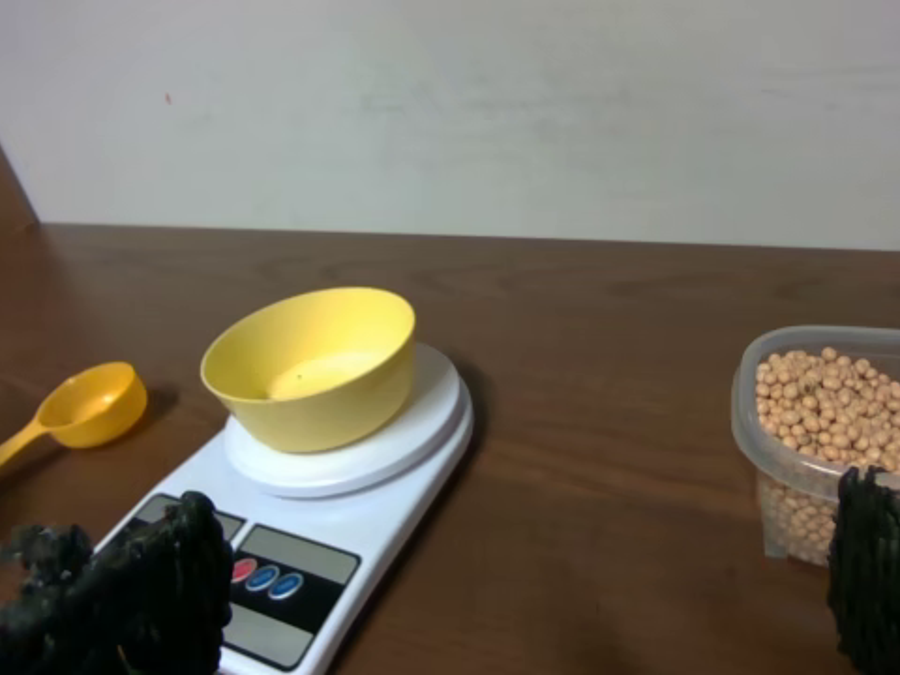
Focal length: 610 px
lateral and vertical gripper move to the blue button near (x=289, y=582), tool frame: 0.10 m to the left and 0.15 m down
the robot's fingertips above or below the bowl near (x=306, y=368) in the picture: below
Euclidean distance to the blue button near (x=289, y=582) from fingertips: 0.22 m
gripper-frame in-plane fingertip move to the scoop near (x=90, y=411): 0.30 m to the left and 0.15 m down
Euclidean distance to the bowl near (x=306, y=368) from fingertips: 0.31 m
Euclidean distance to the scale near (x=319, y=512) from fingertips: 0.24 m
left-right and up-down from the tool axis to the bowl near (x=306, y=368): 0.13 m to the left and 0.11 m down
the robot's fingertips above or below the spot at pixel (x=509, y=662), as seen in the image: above
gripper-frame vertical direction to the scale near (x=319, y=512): down
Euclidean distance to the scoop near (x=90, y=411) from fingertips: 0.44 m
